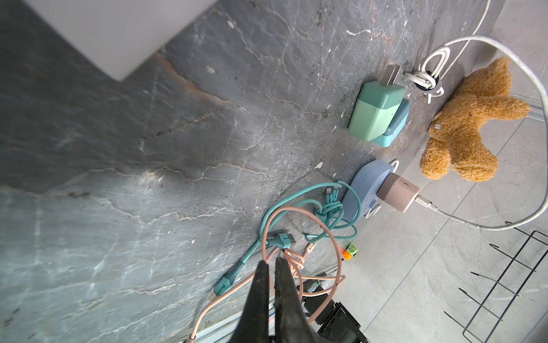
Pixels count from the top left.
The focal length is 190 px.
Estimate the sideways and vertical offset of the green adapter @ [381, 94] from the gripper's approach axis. Right by 9.2 cm / up by 6.4 cm.
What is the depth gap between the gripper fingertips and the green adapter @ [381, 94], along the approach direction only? 10.8 cm.
